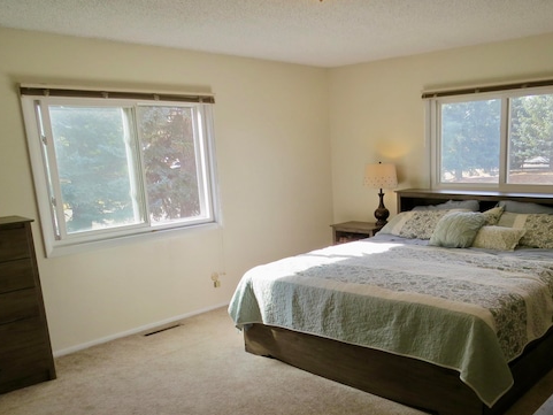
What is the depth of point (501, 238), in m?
3.838
